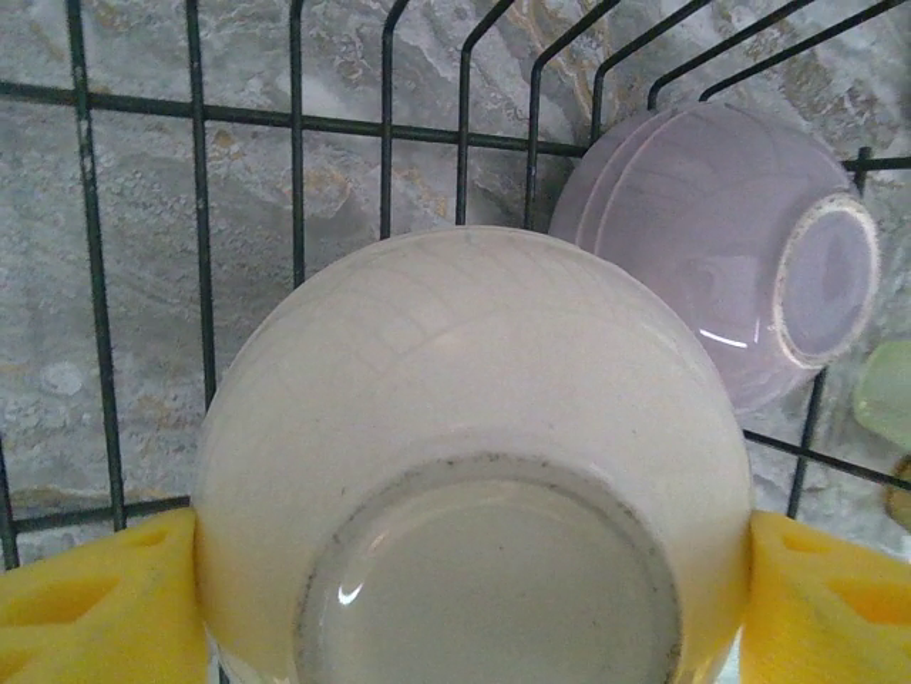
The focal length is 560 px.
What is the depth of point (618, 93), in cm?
22.1
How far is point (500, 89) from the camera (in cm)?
20.0
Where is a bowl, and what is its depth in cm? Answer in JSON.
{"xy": [476, 469], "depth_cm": 6.9}
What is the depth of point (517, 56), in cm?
20.0
